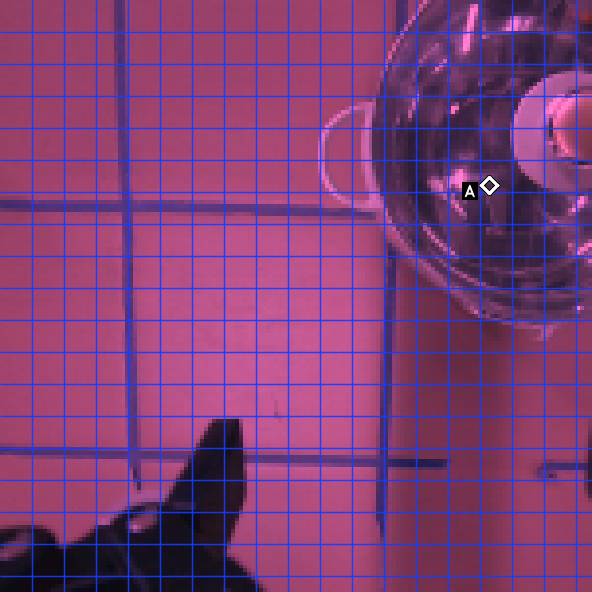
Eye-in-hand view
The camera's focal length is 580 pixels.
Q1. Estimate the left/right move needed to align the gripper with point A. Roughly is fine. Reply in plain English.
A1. That's 7 centimetres right.

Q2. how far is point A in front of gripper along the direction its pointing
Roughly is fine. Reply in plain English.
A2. 32 centimetres in the pointing direction.

